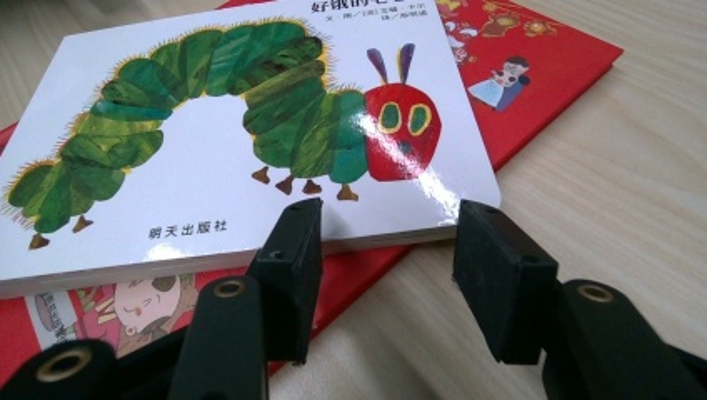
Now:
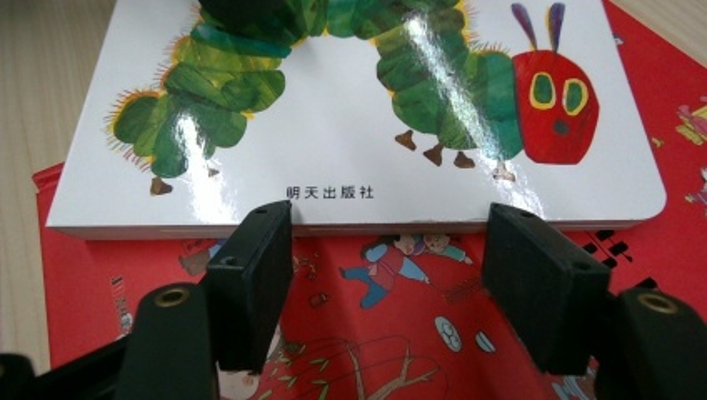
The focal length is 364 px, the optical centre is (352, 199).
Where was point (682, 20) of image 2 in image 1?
out of view
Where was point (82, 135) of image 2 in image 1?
out of view
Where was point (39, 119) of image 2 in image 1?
out of view
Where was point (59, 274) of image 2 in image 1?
out of view
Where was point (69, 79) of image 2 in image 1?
out of view
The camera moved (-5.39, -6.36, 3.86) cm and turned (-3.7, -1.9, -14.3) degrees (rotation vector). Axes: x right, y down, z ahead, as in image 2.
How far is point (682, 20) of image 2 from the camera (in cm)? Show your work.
Same point in image 1: out of view, so can't triangulate
Estimated depth ≈ 16.7 cm
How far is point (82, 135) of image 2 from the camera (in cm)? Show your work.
Same point in image 1: out of view, so can't triangulate
Estimated depth ≈ 10.1 cm
